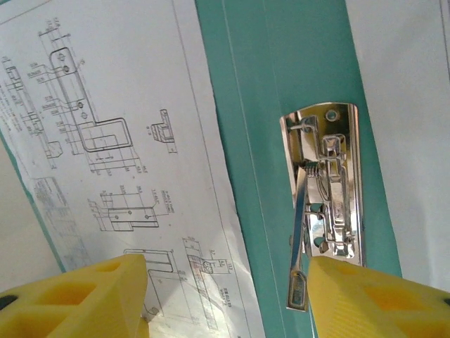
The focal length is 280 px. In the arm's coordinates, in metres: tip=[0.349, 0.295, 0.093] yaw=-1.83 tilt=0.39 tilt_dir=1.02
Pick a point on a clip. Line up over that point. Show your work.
Clip: pixel (327, 183)
Where the gripper would land: (275, 184)
Error right in the picture ≈ 0.027 m
Error up in the picture ≈ 0.010 m
Picture right, in the arm's axes = (cos(yaw), sin(yaw)) = (cos(-1.83), sin(-1.83)) = (-0.256, -0.967)
Picture up, in the arm's axes = (-sin(yaw), cos(yaw)) = (0.967, -0.256)
Move = error right · picture right + error up · picture up = 0.027 · (-0.256, -0.967) + 0.010 · (0.967, -0.256) = (0.003, -0.029) m
New position = tip + move = (0.349, 0.295) + (0.003, -0.029) = (0.352, 0.266) m
Length of the move = √(0.003² + (-0.029)²) = 0.029 m
Lined up before the move (within 0.02 m)? 0.029 ≥ 0.02, so no
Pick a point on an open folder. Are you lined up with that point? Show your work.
Open folder: pixel (267, 84)
Where the gripper would land: (275, 184)
Error right in the picture ≈ -0.008 m
Error up in the picture ≈ 0.055 m
Picture right, in the arm's axes = (cos(yaw), sin(yaw)) = (cos(-1.83), sin(-1.83)) = (-0.256, -0.967)
Picture up, in the arm's axes = (-sin(yaw), cos(yaw)) = (0.967, -0.256)
Move = error right · picture right + error up · picture up = -0.008 · (-0.256, -0.967) + 0.055 · (0.967, -0.256) = (0.055, -0.006) m
New position = tip + move = (0.349, 0.295) + (0.055, -0.006) = (0.404, 0.289) m
Length of the move = √(0.055² + (-0.006)²) = 0.055 m
Lined up (within 0.02 m)? 0.055 ≥ 0.02, so no
